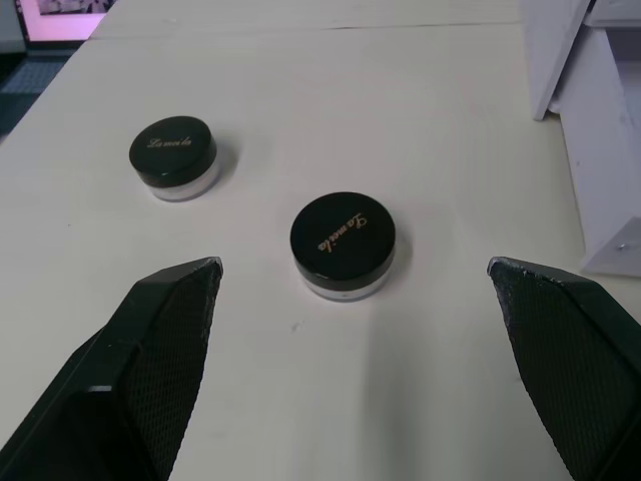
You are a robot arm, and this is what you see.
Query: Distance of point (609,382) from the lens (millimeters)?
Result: 60 millimeters
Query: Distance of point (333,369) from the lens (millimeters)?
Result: 187 millimeters
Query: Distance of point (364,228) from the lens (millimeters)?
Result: 199 millimeters
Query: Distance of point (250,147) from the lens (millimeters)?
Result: 282 millimeters
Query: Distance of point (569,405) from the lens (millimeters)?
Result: 70 millimeters
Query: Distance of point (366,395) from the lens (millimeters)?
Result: 178 millimeters
